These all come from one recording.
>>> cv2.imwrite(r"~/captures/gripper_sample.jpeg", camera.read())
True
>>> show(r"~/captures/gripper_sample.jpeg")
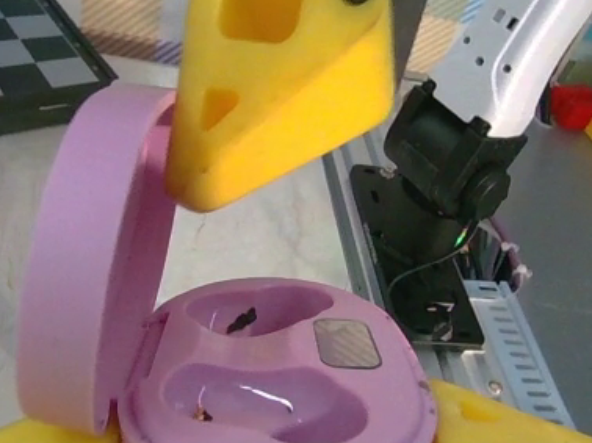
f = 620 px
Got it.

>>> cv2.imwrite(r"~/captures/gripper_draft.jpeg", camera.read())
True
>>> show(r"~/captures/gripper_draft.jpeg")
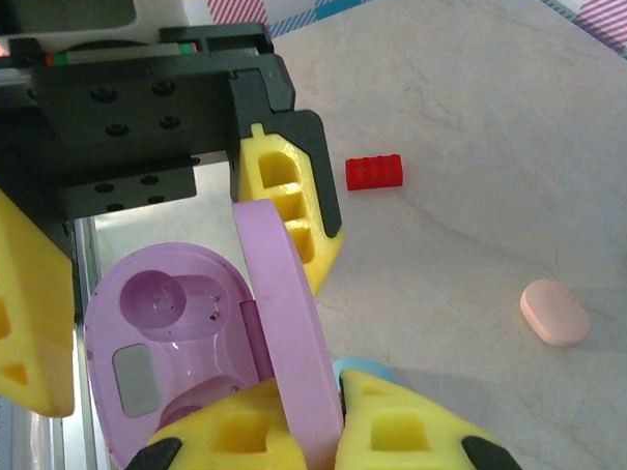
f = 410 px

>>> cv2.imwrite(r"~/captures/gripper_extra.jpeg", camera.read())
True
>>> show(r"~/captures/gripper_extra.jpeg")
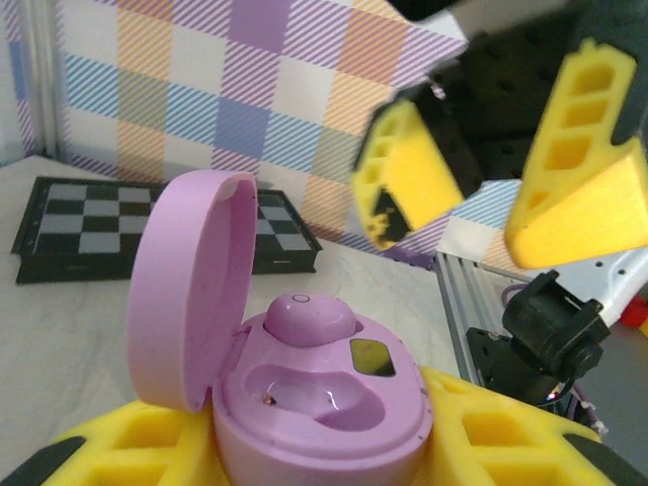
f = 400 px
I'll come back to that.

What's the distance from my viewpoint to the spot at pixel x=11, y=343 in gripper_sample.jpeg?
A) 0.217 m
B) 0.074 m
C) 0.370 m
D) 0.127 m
C
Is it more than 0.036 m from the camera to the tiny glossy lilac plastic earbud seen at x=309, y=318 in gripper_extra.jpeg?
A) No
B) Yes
B
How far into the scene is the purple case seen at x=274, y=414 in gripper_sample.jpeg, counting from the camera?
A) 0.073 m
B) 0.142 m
A
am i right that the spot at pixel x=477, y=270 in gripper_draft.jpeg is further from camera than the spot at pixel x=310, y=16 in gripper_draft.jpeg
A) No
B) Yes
A
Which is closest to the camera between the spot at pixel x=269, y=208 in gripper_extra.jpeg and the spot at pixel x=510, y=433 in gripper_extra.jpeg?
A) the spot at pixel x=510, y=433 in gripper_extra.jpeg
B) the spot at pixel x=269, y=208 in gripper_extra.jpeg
A
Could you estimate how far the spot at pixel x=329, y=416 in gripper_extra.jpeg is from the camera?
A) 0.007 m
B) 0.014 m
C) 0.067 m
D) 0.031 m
C
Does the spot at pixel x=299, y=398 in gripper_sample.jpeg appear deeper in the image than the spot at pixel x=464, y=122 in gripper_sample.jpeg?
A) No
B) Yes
A
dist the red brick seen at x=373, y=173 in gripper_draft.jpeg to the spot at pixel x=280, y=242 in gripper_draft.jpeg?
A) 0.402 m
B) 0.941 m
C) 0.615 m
A
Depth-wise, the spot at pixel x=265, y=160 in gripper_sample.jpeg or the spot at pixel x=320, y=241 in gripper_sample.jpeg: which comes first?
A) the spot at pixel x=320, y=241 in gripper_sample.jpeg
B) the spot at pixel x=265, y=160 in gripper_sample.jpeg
B
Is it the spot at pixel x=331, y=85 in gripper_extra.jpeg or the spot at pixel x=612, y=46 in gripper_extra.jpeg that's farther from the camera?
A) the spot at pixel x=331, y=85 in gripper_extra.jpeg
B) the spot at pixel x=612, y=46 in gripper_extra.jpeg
A
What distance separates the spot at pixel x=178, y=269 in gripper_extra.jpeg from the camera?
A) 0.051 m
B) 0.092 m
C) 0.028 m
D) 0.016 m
A
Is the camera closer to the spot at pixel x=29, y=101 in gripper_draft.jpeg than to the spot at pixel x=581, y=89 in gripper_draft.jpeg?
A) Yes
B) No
A
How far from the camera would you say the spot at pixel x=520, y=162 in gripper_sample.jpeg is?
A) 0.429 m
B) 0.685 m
B
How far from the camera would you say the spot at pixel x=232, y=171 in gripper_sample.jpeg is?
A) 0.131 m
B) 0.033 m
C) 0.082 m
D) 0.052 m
C
